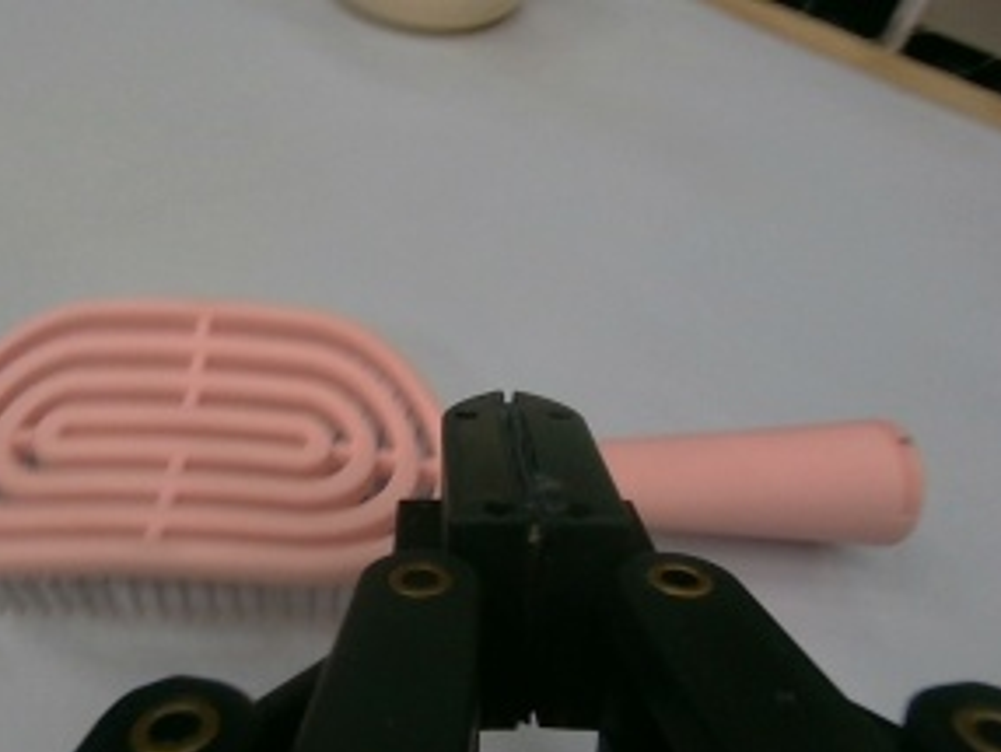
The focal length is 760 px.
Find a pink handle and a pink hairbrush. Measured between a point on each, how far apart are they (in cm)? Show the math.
Pink handle: pixel (803, 480), depth ~ 17.3 cm
Pink hairbrush: pixel (176, 442), depth ~ 16.1 cm
Offset in the image plane ~ 13.9 cm
Depth offset = 17.3 - 16.1 = 1.2 cm
Total distance = sqrt(offset in the image plane**2 + depth offset**2) = sqrt(13.9**2 + 1.2**2) = 14.0 cm
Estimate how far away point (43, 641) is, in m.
0.163
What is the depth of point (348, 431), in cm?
17.1
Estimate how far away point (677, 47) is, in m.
0.382
